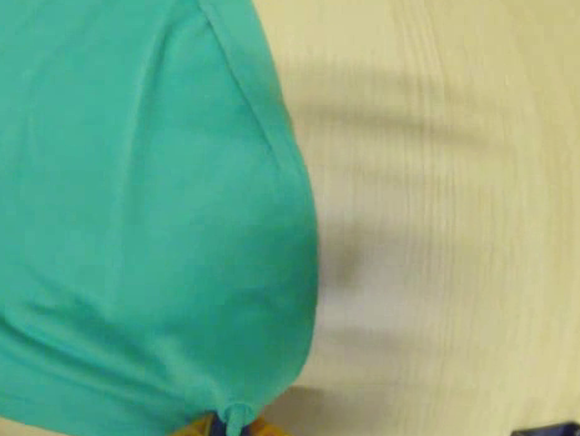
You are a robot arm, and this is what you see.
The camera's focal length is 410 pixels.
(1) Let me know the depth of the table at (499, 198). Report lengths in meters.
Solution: 0.192 meters.
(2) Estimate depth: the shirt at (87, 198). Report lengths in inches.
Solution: 7.2 inches.
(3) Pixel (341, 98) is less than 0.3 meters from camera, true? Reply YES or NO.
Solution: YES.
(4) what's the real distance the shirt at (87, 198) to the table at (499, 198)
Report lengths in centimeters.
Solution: 21.2 centimeters.
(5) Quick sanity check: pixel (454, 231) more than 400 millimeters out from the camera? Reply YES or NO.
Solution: NO.
